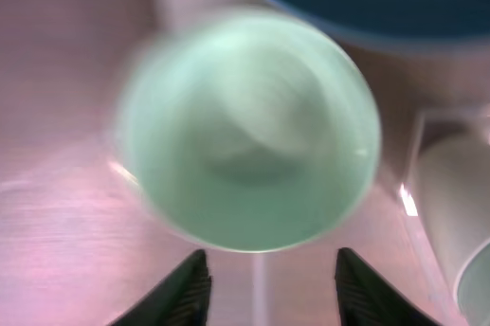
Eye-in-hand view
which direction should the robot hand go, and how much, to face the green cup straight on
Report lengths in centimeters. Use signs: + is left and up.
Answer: [1.6, 0.7]
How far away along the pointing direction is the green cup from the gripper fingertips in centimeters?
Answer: 11.0
